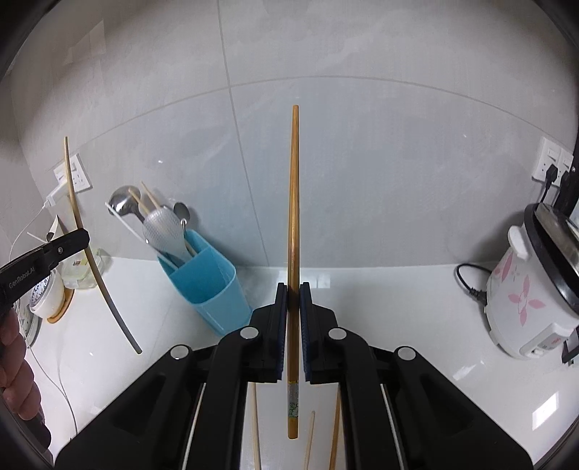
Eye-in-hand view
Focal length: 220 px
* **direct distance the rice paddle seen at (161, 231)–the blue utensil holder seen at (206, 289):** 12.0cm
* **direct distance the darker wooden chopstick seen at (294, 195)–the point at (294, 78):** 17.4cm
* **direct distance the ladle seen at (121, 204)–the point at (334, 274):** 40.4cm
* **direct distance the point at (282, 96)–the point at (366, 267):** 34.2cm
* **direct distance the point at (324, 414)–the point at (126, 161):** 51.7cm
